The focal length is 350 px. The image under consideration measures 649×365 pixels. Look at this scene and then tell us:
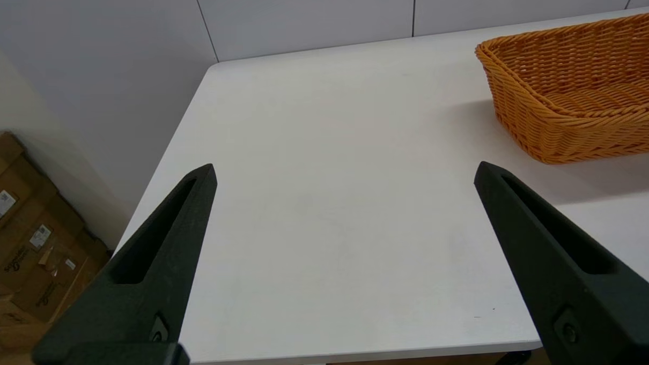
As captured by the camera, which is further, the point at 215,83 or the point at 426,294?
the point at 215,83

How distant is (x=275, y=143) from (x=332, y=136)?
0.257 feet

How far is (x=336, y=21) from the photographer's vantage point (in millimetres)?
654

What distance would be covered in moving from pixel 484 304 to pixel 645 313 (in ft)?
0.826

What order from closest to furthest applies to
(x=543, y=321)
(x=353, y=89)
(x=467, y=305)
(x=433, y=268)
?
(x=543, y=321) < (x=467, y=305) < (x=433, y=268) < (x=353, y=89)

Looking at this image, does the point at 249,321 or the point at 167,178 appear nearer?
the point at 249,321

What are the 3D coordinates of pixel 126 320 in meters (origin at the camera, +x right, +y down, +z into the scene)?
(-0.036, 0.025, 0.062)

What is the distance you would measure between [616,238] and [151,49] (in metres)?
0.775

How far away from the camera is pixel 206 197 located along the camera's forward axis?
10.9 cm

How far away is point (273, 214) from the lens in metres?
0.387

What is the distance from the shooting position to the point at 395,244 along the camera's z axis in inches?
13.45

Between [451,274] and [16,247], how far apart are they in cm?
103.9

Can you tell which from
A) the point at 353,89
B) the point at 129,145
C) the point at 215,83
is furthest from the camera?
the point at 129,145

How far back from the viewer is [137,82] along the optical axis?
72.4 centimetres

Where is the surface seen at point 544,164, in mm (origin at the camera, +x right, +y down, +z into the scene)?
(256, -21, 400)

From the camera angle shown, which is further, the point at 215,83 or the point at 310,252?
the point at 215,83

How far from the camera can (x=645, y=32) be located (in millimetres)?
462

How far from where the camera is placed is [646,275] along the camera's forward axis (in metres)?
0.291

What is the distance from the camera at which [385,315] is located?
0.291m

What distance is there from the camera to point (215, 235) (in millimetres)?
373

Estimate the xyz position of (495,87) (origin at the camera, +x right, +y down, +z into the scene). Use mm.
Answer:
(210, -117, 424)

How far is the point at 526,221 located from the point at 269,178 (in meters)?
0.360

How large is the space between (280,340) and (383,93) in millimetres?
399
